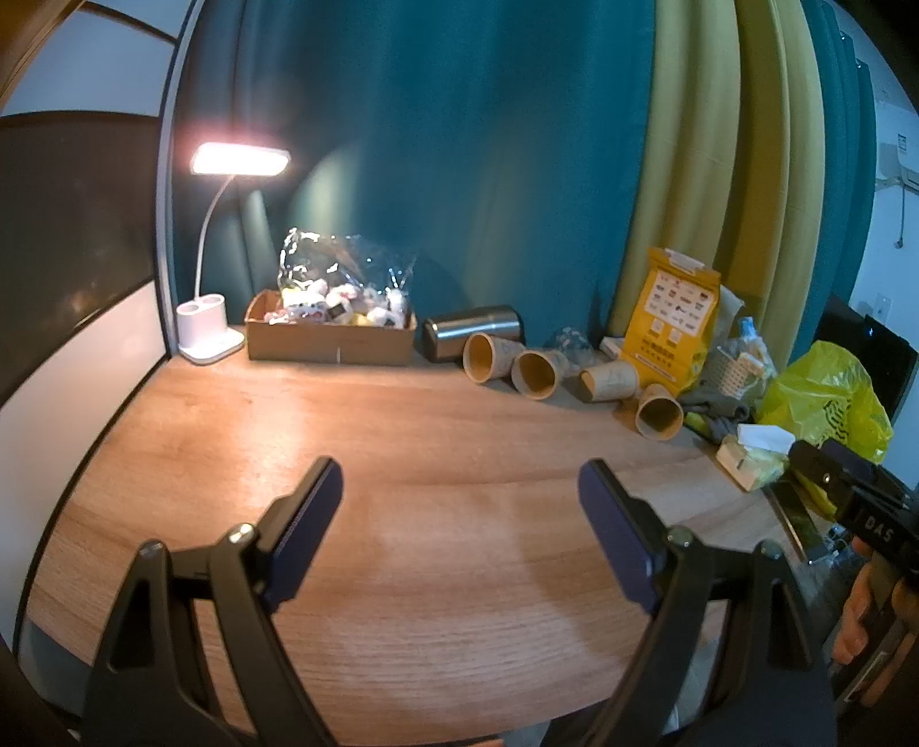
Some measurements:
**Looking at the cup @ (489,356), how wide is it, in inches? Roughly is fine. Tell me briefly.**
The cup @ (489,356) is approximately 3 in in width.

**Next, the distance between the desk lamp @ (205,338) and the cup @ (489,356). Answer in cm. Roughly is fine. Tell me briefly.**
The cup @ (489,356) lies at a distance from the desk lamp @ (205,338) of about 45 cm.

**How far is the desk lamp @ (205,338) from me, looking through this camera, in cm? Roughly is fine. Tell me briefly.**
From where the picture was taken, the desk lamp @ (205,338) is about 44 cm away.

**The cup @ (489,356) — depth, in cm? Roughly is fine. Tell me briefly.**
Measured from the camera, the cup @ (489,356) is 53 cm away.

